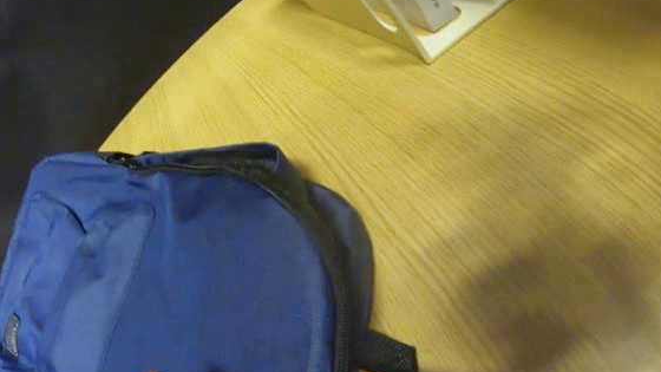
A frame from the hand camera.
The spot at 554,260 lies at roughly 20 centimetres from the camera.
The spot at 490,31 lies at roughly 30 centimetres from the camera.
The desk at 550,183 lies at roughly 22 centimetres from the camera.
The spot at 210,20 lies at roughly 58 centimetres from the camera.
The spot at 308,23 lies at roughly 44 centimetres from the camera.
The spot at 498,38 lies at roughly 29 centimetres from the camera.
